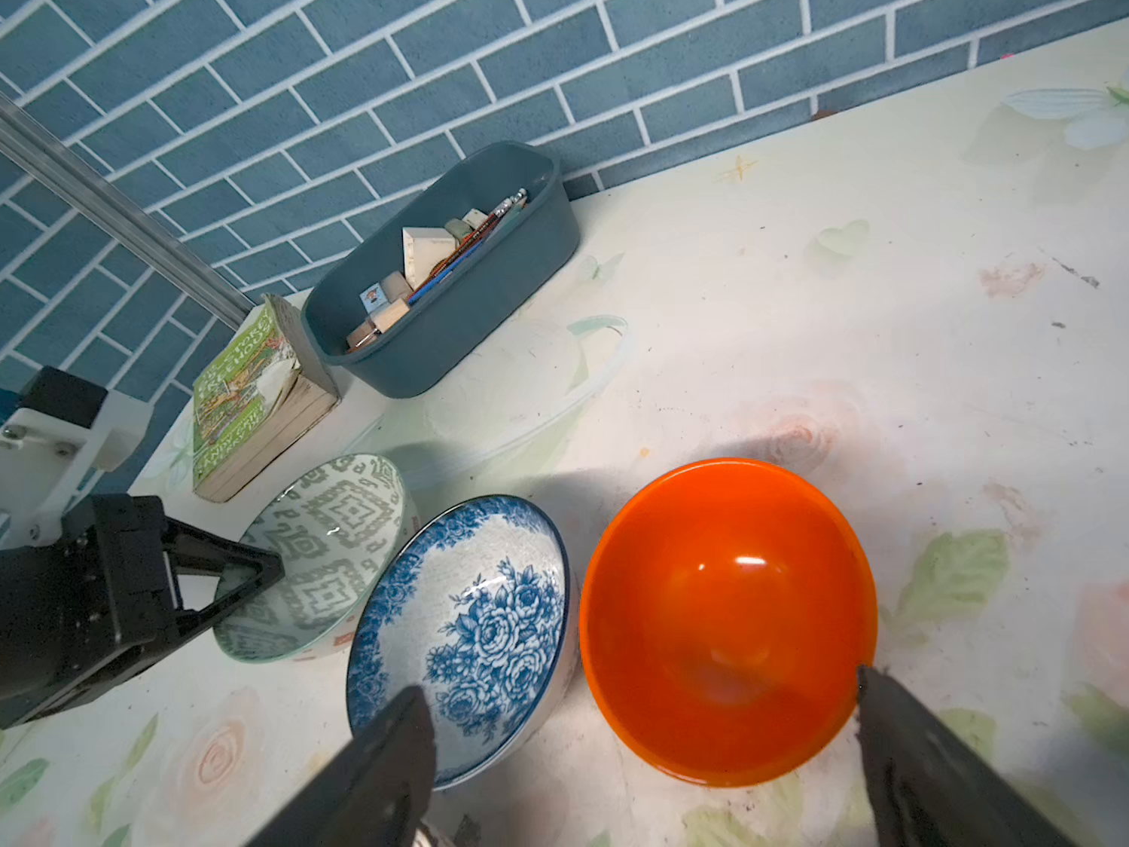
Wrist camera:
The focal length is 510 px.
[request] I need the actual distance from the blue-white floral bowl @ (467, 631) to the plain orange bowl @ (725, 616), not the on-screen one.
[reply] 0.140 meters
[request] What's the actual width across the plain orange bowl @ (725, 616)?
[reply] 0.110 meters
[request] I'd like to know which is nearer the camera: the blue-white floral bowl @ (467, 631) or the plain orange bowl @ (725, 616).
[reply] the plain orange bowl
